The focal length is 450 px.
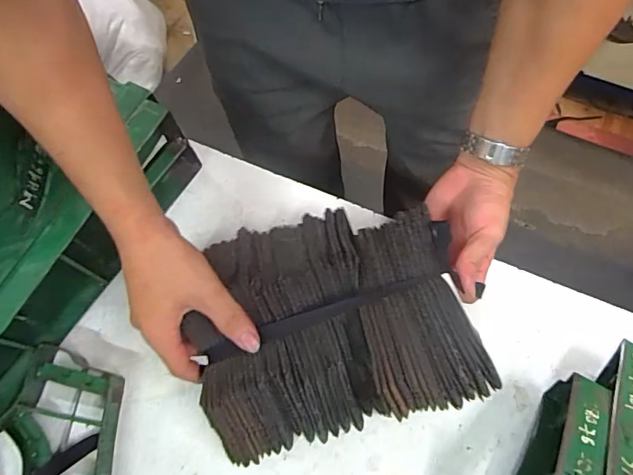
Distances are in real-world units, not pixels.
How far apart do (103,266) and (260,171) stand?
22.2 cm

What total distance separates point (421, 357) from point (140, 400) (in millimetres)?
292

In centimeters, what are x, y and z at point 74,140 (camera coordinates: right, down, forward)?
(-17.6, -7.1, 34.0)

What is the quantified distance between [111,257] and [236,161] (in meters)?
0.20

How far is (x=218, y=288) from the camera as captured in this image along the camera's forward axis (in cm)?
37.9

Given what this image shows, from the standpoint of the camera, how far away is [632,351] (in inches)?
15.54

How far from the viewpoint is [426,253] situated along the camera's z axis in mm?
381

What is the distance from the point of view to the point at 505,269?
486 mm

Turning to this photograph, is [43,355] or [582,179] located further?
[582,179]

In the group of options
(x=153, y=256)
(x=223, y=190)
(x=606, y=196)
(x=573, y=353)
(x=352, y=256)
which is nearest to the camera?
(x=153, y=256)

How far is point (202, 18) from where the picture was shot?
20.44 inches

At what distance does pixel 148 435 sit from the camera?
44.5 cm

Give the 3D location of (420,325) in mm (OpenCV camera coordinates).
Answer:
(85, 72, 359)

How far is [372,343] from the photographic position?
0.37 metres

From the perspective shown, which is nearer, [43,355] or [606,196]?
[43,355]

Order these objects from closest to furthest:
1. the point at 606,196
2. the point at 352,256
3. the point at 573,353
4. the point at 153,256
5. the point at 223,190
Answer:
the point at 153,256
the point at 352,256
the point at 573,353
the point at 223,190
the point at 606,196

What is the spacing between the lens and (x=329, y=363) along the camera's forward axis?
38.3 cm

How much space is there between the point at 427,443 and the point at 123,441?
0.29 m

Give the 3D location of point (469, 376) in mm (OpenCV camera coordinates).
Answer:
(118, 107, 338)

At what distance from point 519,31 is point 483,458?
0.38m

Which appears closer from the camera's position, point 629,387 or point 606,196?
point 629,387

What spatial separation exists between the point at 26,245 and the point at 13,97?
16.5cm

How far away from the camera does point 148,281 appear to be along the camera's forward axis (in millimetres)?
371
